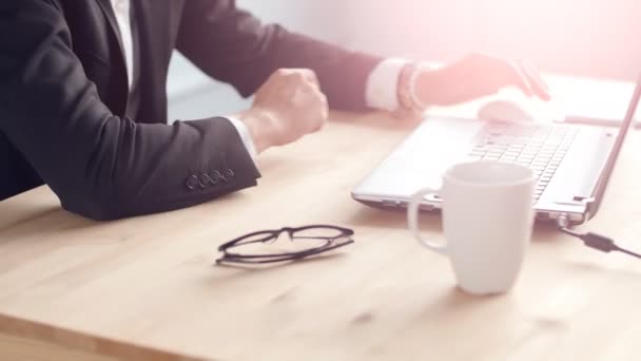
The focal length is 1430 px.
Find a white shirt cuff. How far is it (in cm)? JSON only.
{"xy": [385, 84], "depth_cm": 187.5}
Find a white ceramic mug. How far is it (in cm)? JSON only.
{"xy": [482, 223], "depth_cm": 124.7}
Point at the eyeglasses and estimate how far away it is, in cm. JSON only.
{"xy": [292, 250], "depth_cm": 137.3}
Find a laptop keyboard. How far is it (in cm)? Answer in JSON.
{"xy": [526, 148], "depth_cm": 160.9}
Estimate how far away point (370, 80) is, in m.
1.891
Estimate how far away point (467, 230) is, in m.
1.256
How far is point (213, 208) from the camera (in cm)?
150.2
